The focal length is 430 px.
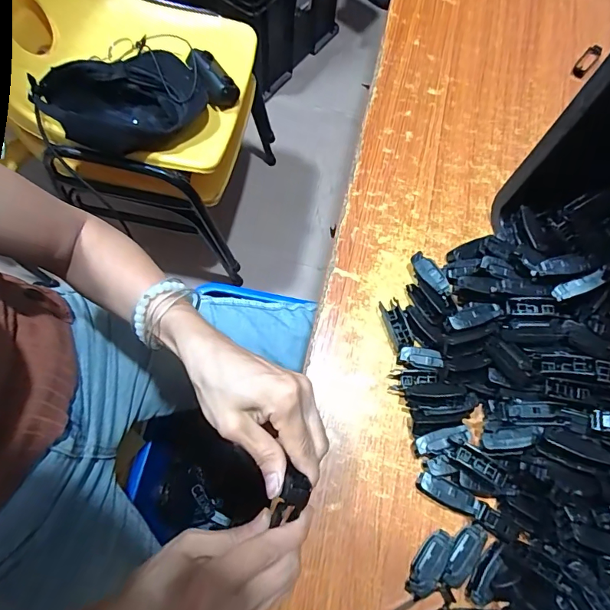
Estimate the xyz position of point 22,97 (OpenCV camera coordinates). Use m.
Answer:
(-0.405, -0.297, 0.613)

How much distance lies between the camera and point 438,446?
0.349m

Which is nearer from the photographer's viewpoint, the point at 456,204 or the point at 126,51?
the point at 456,204

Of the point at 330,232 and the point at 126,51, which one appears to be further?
the point at 330,232

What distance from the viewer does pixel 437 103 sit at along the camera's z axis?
0.491 metres

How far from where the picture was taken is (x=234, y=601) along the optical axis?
0.239 metres

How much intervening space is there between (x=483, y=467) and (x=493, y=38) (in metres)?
0.503

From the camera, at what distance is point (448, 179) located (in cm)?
45.8

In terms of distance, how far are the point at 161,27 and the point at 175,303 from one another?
2.127 feet

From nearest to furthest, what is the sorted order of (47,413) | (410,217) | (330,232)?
1. (47,413)
2. (410,217)
3. (330,232)

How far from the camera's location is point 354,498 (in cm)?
34.8

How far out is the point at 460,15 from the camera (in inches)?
21.24

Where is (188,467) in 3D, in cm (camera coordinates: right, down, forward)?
(-20.1, 28.1, 73.7)

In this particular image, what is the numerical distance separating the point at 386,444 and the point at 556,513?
129 mm

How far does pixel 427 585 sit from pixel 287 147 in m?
1.052

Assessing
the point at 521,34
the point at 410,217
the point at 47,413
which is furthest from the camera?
the point at 521,34

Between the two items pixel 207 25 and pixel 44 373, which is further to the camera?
pixel 207 25

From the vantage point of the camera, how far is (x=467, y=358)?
0.367m

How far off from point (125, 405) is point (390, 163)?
39.4 centimetres

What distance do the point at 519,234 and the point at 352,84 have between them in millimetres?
1038

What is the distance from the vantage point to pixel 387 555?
0.335 meters

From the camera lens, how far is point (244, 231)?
3.565 feet

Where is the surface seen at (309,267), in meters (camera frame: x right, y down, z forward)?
(0.012, -0.092, 1.060)
